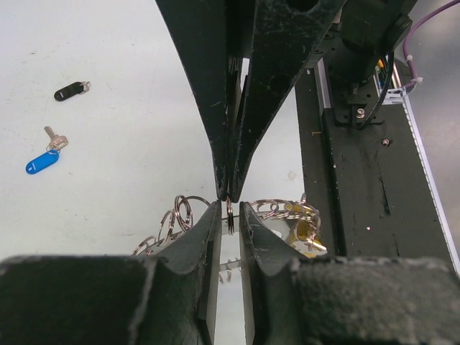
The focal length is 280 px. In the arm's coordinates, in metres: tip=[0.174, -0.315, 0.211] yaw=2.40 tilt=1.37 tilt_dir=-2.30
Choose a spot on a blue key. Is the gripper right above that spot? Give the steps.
Blue key: pixel (48, 158)
Spot straight below the gripper: (238, 269)
Error right in the image: about -0.268 m
Error up in the image: about 0.150 m
Image right, in the arm's axes = (cos(yaw), sin(yaw)) = (cos(2.40), sin(2.40)) = (-0.737, 0.675)
Image up, in the arm's axes = (-sin(yaw), cos(yaw)) = (-0.675, -0.737)
Move = error right * image right + error up * image up = -0.268 * (-0.737, 0.675) + 0.150 * (-0.675, -0.737) = (0.096, -0.291) m
Goal = tip + move = (0.174, -0.315) + (0.096, -0.291) = (0.270, -0.606) m
Distance to move = sqrt(0.096^2 + (-0.291)^2) = 0.306 m
Lined up (within 0.02 m)? 0.306 >= 0.02, so no
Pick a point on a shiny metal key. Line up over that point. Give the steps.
Shiny metal key: pixel (60, 141)
Spot straight below the gripper: (238, 269)
Error right in the image: about -0.260 m
Error up in the image: about 0.181 m
Image right, in the arm's axes = (cos(yaw), sin(yaw)) = (cos(2.40), sin(2.40)) = (-0.737, 0.675)
Image up, in the arm's axes = (-sin(yaw), cos(yaw)) = (-0.675, -0.737)
Move = error right * image right + error up * image up = -0.260 * (-0.737, 0.675) + 0.181 * (-0.675, -0.737) = (0.069, -0.309) m
Goal = tip + move = (0.174, -0.315) + (0.069, -0.309) = (0.243, -0.624) m
Distance to move = sqrt(0.069^2 + (-0.309)^2) = 0.317 m
Lined up before the move (within 0.02 m)? 0.317 >= 0.02, so no
